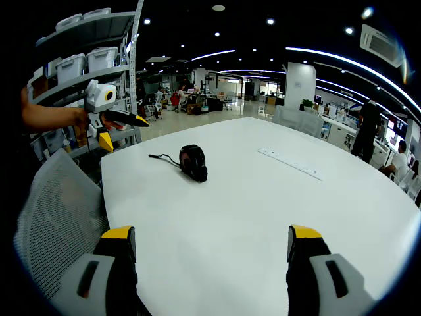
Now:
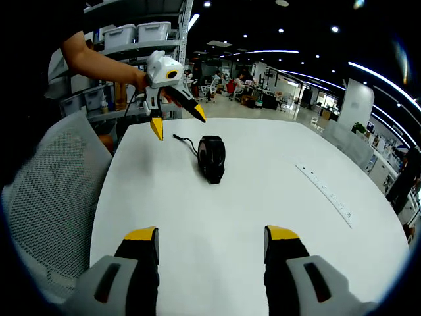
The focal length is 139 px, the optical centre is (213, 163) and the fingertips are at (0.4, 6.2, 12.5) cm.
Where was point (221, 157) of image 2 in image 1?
[203, 159]
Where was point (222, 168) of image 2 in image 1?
[205, 168]
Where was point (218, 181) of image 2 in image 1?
[205, 179]
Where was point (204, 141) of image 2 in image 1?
[185, 151]
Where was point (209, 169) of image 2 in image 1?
[195, 172]
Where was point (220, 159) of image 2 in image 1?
[202, 161]
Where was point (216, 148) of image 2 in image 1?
[197, 153]
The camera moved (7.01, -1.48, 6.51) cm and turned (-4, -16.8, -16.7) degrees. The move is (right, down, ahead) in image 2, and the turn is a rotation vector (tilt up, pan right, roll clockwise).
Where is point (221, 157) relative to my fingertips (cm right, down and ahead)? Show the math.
Match in image 1: (203, 159)
Lens distortion: small
With the camera's turn undone = (203, 159) rotated by (4, 16.8, 16.7) degrees = (247, 152)
Shift in x = 247 - 221 = 26 px
Pixels from centre = 247 - 213 = 34 px
Depth = (focal length * move right - pixels from centre * move ahead) / shift = (139 * 7.01 - 34 * 6.51) / 26 = (974.39 - 221.34) / 26 = 753.05 / 26 = 29.0 cm
Right of the camera ~ 1.7 cm
Down from the camera ~ -1.1 cm
From the fingertips = (right, down, depth) - fingertips = (1.7, -1.1, 29.0) - (0.4, 6.2, 12.5) = (1.3, -7.3, 16.5) cm
Between the fingers? no
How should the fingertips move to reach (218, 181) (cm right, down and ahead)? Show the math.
Match in image 1: (205, 179)
Lens distortion: small
With the camera's turn undone = (205, 179) rotated by (4, 16.8, 16.7) degrees = (243, 173)
Shift in x = 243 - 218 = 25 px
Pixels from centre = 243 - 213 = 30 px
Depth = (focal length * move right - pixels from centre * move ahead) / shift = (139 * 7.01 - 30 * 6.51) / 25 = (974.39 - 195.3) / 25 = 779.09 / 25 = 31.2 cm
Right of the camera ~ 1.1 cm
Down from the camera ~ 4.3 cm
From the fingertips = (right, down, depth) - fingertips = (1.1, 4.3, 31.2) - (0.4, 6.2, 12.5) = (0.7, -1.9, 18.7) cm
Between the fingers? no
